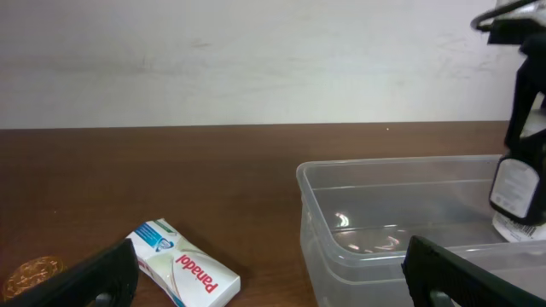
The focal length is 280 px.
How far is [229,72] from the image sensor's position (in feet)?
1.853

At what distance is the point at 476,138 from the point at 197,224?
638 mm

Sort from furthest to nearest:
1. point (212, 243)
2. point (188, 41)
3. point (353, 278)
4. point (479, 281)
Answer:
point (188, 41), point (212, 243), point (353, 278), point (479, 281)

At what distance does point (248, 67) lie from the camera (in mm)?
567

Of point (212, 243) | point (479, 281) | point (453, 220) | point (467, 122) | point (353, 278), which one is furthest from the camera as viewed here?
point (467, 122)

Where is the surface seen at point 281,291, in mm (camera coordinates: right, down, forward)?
(7, 135, 271)

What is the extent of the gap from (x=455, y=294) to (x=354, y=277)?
151mm

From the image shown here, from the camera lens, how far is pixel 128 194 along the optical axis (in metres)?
0.388

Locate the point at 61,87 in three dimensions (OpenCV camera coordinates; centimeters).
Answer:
(-40.9, -12.9, 52.8)

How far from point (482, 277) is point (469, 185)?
0.329m

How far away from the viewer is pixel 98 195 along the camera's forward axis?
38.2 centimetres

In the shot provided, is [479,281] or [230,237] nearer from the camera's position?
[479,281]

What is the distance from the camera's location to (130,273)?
0.091 m

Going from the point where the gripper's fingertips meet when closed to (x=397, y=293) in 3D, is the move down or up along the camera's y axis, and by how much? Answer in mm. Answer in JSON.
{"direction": "down", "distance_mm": 83}

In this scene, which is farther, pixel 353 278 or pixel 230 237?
pixel 230 237

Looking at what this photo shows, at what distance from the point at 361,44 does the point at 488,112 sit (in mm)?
417

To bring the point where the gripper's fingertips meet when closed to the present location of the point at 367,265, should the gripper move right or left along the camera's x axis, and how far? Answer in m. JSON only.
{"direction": "right", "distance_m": 0.068}

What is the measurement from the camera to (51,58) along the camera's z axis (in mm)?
504

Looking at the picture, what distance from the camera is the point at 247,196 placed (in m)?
0.400

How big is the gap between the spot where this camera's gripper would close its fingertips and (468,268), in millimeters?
57

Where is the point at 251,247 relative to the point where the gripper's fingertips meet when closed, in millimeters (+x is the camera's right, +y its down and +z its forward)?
(-25, 74, 222)

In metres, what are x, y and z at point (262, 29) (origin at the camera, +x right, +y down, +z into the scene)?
(-0.023, -0.243, 0.537)

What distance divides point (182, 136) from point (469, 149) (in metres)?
0.595

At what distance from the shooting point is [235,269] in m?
0.291

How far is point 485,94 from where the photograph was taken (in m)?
0.687

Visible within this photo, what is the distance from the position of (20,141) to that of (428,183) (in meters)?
0.675

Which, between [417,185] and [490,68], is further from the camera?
[490,68]
